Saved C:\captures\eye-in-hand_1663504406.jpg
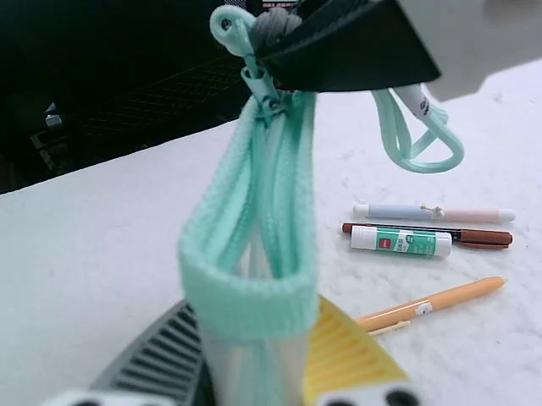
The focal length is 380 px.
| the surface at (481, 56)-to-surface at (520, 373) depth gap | 14.1 centimeters |
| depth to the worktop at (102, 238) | 37.1 centimeters |
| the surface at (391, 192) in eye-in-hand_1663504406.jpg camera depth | 38.3 centimeters |
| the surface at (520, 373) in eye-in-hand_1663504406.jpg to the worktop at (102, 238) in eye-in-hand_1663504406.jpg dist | 35.4 centimeters |
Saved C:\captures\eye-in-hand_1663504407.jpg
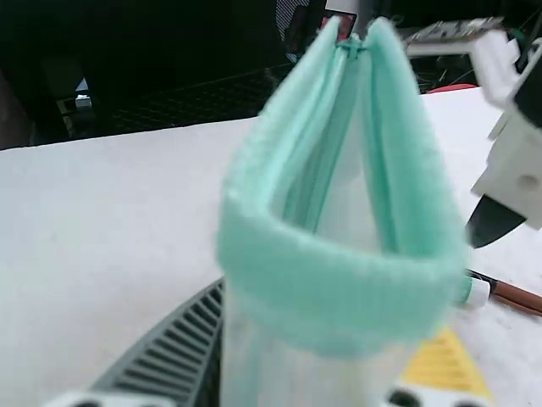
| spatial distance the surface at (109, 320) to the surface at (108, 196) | 13.6 centimeters |
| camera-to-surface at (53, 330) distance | 25.8 centimeters |
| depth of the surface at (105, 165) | 39.7 centimeters |
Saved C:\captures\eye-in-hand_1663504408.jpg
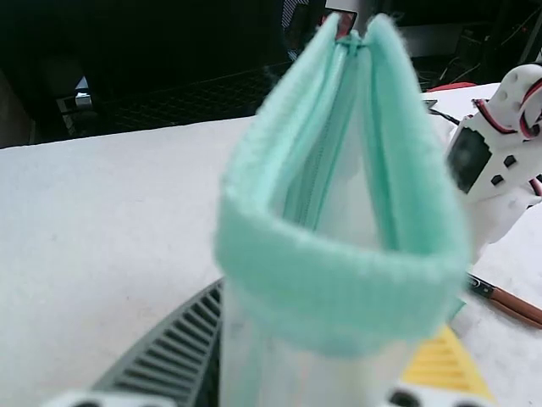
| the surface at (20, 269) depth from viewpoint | 29.4 centimeters |
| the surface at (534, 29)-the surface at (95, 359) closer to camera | the surface at (95, 359) |
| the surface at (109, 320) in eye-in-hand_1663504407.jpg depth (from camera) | 26.5 centimeters |
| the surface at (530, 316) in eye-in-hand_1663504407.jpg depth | 27.7 centimeters |
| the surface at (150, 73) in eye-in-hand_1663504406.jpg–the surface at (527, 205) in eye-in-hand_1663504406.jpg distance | 58.7 centimeters |
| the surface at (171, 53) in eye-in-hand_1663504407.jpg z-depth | 63.4 centimeters |
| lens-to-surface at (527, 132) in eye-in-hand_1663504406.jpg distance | 43.6 centimeters |
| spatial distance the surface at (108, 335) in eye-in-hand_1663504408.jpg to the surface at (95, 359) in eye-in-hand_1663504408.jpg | 1.6 centimeters |
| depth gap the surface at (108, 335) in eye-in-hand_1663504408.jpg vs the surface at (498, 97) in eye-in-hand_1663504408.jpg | 3.9 centimeters |
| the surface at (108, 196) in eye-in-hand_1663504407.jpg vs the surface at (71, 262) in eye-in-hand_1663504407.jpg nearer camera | the surface at (71, 262) in eye-in-hand_1663504407.jpg |
